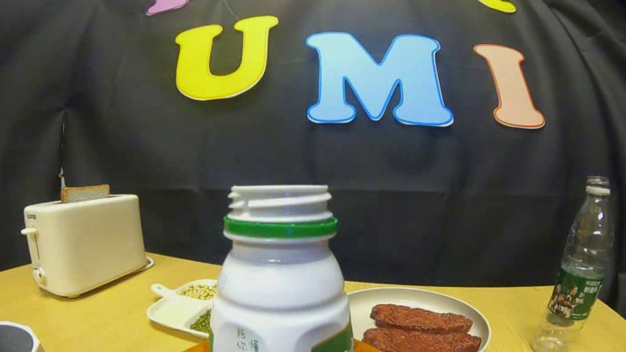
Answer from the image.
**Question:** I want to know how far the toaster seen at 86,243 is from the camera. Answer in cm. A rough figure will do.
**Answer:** I'd estimate 37cm.

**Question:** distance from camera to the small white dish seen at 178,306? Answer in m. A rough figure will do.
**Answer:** The depth is 0.32m.

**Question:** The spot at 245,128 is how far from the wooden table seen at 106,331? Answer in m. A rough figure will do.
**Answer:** It comes to 0.58m.

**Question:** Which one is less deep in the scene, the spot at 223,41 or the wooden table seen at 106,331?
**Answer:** Looks like the wooden table seen at 106,331.

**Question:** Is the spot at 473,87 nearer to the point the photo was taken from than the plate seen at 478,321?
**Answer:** No.

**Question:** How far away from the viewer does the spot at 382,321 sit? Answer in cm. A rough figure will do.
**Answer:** I'd estimate 30cm.

